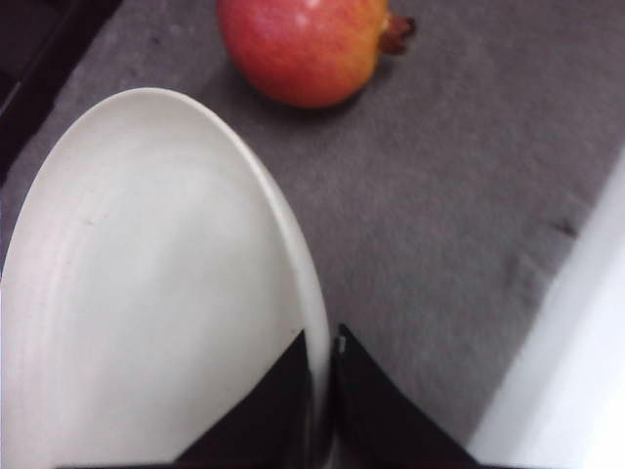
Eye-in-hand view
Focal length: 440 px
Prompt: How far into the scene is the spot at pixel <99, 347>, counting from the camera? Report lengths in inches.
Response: 8.1

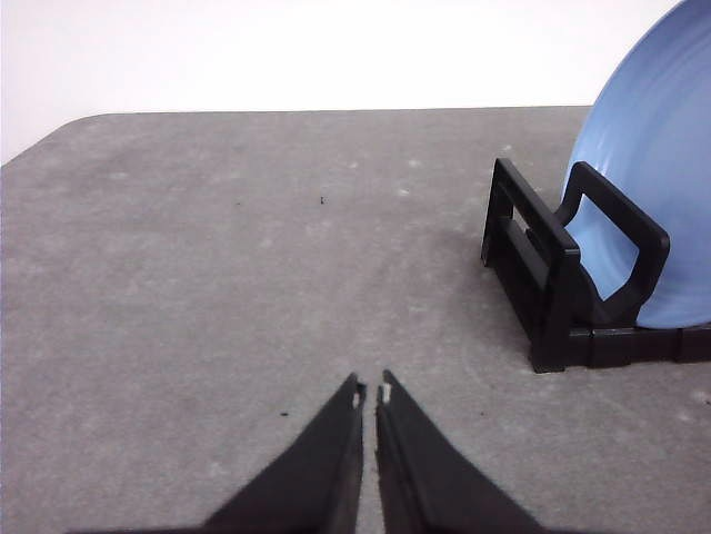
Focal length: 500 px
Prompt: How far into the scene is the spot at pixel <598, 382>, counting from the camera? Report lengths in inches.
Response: 10.9

